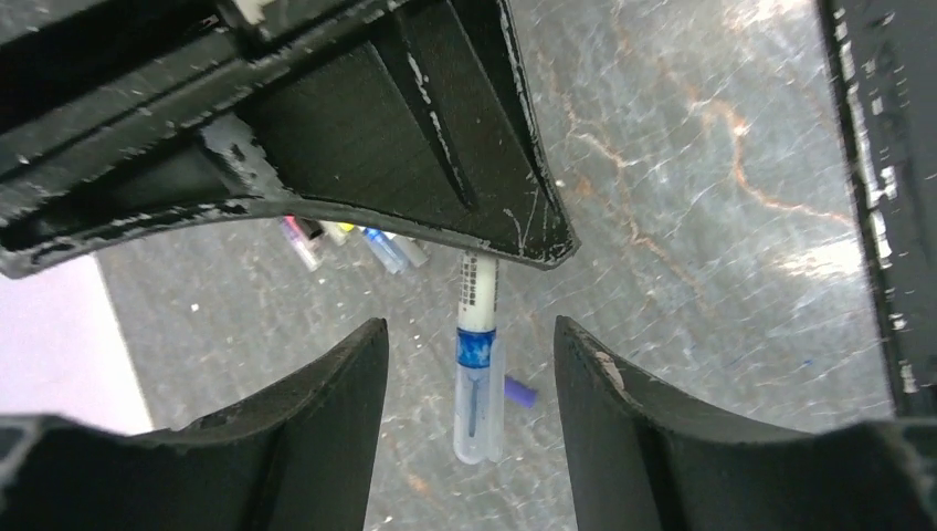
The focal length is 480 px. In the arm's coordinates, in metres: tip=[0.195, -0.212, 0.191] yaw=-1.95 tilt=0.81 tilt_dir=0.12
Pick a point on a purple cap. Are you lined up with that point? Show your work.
Purple cap: pixel (522, 395)
Spot straight below the gripper: (469, 326)
Error right in the picture ~ -0.046 m (as if seen from straight overhead; perspective puts the point's pixel right of the landing spot)
Error up in the picture ~ -0.110 m
Picture right, in the arm's axes = (cos(yaw), sin(yaw)) = (cos(-1.95), sin(-1.95)) = (-0.370, -0.929)
Picture up, in the arm's axes = (-sin(yaw), cos(yaw)) = (0.929, -0.370)
Move = error right * picture right + error up * picture up = -0.046 * (-0.370, -0.929) + (-0.110) * (0.929, -0.370) = (-0.085, 0.083) m
Target = tip + move = (0.195, -0.212) + (-0.085, 0.083) = (0.110, -0.129) m
Length of the move = sqrt((-0.085)**2 + 0.083**2) = 0.119 m
Lined up (within 0.02 m)? 0.119 >= 0.02, so no
